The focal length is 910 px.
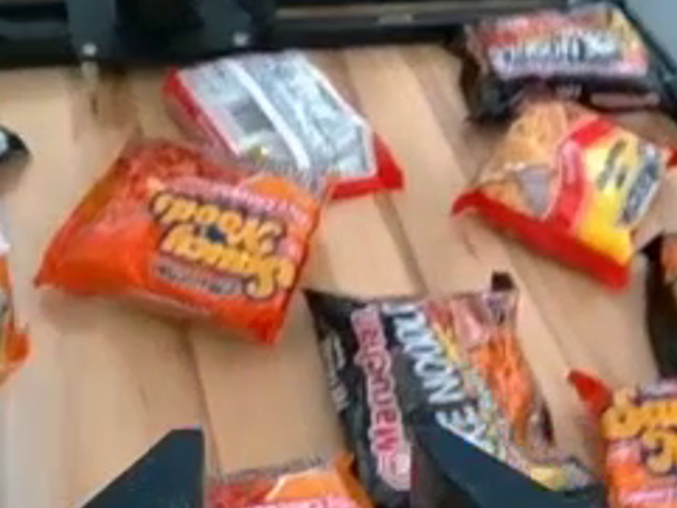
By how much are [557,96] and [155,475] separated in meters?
0.611

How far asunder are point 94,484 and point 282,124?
0.266 meters

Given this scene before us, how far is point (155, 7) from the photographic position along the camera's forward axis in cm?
64.1

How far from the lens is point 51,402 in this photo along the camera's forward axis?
456mm

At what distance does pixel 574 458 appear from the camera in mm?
463

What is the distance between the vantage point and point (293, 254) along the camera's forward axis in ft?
1.651

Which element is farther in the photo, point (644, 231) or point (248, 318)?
point (644, 231)

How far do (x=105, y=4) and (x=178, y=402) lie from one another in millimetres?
335

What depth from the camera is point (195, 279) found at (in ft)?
1.591

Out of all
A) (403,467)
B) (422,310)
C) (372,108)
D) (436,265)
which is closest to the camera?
(403,467)

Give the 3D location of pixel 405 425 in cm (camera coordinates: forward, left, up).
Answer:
(44.4, -3.1, -8.3)

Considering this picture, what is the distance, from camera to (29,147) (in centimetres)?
58.4

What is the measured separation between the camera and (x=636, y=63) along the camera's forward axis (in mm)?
675

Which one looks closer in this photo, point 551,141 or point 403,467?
point 403,467

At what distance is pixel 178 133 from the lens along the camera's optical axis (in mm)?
616

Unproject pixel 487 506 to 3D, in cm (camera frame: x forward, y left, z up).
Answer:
(8.5, -1.3, -2.3)

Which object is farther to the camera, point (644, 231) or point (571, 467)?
point (644, 231)

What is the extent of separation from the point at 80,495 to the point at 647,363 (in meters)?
0.328

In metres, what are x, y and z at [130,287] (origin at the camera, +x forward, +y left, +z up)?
(0.487, 0.113, -0.018)

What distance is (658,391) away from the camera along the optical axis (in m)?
0.484

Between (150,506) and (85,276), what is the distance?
429 millimetres

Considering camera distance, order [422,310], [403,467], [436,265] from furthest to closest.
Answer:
[436,265], [422,310], [403,467]

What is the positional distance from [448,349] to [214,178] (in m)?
0.164
